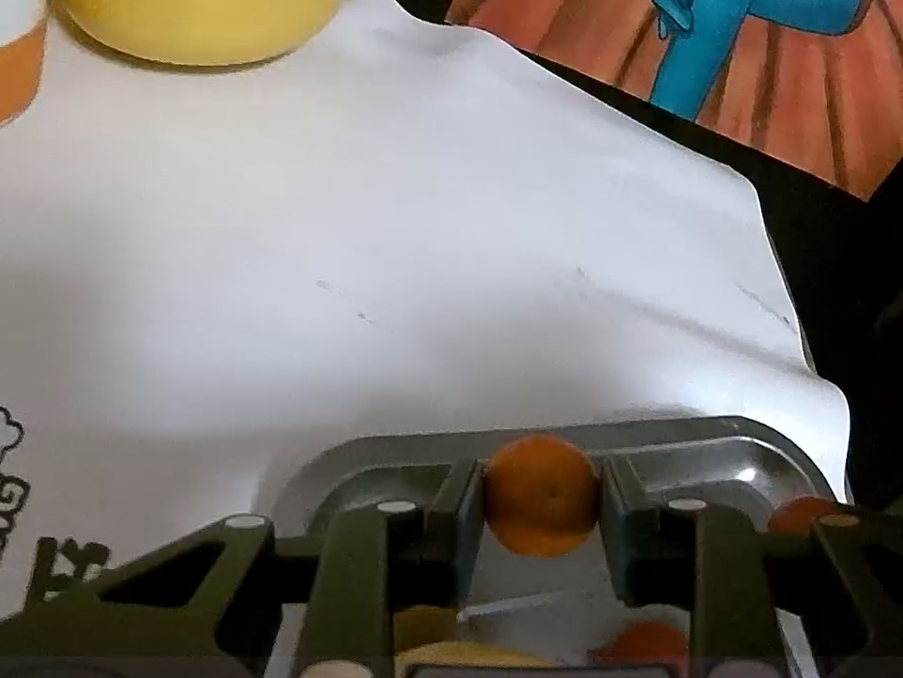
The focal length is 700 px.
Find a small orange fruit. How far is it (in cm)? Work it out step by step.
Position in the image: (542, 489)
Endpoints: (541, 434), (541, 556)
Apparent size = 556 - 434 = 122 px
True size: about 2.7 cm
Distance from the camera = focal length * true size / apparent size = 700 * 2.7 / 122 = 15.5 cm
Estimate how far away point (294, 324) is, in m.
0.24
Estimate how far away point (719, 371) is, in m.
0.31
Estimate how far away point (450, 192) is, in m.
0.34
